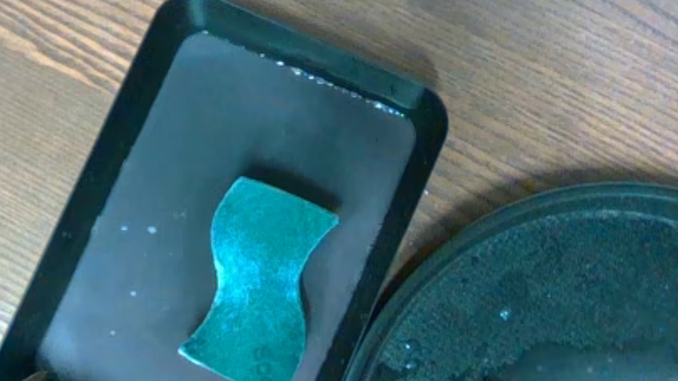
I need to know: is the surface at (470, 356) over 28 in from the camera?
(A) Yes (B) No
(B)

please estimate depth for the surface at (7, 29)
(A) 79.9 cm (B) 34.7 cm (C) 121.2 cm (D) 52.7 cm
(B)

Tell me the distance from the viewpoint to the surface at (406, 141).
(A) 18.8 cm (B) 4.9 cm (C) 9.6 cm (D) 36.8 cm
(D)

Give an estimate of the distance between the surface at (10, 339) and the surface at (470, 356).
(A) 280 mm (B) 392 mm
(A)

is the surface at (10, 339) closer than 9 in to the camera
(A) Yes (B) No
(B)

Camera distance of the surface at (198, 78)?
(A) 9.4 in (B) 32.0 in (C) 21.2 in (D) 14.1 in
(D)

